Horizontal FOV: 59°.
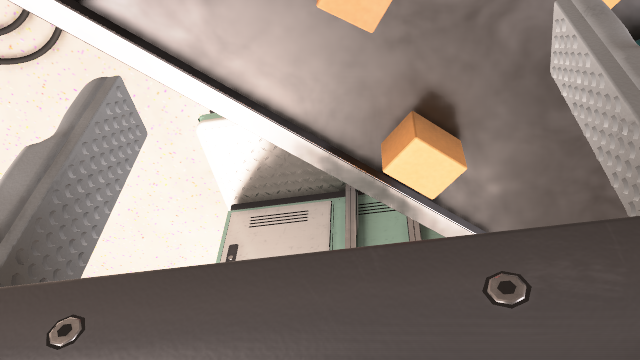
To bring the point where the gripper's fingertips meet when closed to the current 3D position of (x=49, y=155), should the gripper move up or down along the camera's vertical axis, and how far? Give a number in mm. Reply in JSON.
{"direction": "down", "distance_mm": 23}

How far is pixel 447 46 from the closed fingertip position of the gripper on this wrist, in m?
0.378

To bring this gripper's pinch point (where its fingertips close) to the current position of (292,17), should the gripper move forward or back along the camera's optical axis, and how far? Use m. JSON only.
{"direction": "forward", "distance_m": 0.339}

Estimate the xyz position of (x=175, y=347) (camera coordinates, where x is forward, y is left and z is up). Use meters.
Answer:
(0.062, 0.016, -0.018)

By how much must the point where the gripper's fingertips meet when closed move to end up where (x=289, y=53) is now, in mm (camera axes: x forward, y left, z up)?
(361, 30, 86)

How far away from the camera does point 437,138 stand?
0.535m

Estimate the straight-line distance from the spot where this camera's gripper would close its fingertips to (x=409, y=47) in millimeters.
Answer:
372

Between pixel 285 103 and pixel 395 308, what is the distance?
1.625 feet

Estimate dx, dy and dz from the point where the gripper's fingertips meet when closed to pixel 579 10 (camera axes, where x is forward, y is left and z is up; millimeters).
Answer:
(-22, -55, 10)

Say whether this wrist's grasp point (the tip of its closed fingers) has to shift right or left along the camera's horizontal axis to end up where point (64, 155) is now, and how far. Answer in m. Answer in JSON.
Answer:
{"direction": "left", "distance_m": 0.059}

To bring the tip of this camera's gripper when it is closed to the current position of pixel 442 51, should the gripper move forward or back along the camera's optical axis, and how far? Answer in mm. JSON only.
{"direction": "forward", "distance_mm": 354}

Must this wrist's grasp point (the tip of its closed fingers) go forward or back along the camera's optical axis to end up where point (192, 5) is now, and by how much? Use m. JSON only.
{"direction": "forward", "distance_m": 0.336}

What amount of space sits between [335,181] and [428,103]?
0.889 m

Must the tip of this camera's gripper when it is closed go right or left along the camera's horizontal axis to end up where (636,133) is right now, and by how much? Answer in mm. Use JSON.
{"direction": "right", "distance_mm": 51}

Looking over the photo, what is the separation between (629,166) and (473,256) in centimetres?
5.5

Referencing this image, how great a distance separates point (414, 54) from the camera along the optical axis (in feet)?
1.663

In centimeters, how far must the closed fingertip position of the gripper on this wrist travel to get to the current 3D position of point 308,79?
38.4

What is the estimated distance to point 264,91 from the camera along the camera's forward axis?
21.19 inches

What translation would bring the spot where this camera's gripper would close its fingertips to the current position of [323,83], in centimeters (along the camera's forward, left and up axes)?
(38.0, 0.0, 6.2)

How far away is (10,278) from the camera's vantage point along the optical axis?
0.335ft
